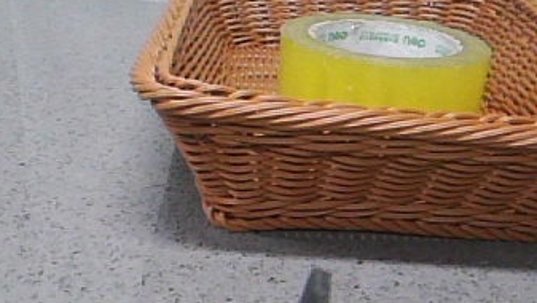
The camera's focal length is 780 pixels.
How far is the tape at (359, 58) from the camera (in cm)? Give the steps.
Physical size ≈ 10.4 cm
Opposite edges: (280, 51), (488, 70)
Apparent size = √((488 − 280)² + (70 − 51)²) = 209 px
Distance = focal length × physical size / apparent size = 780 × 10.4 / 209 = 38.8 cm
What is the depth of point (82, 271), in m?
0.296
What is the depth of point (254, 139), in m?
0.292
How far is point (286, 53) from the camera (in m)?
0.396
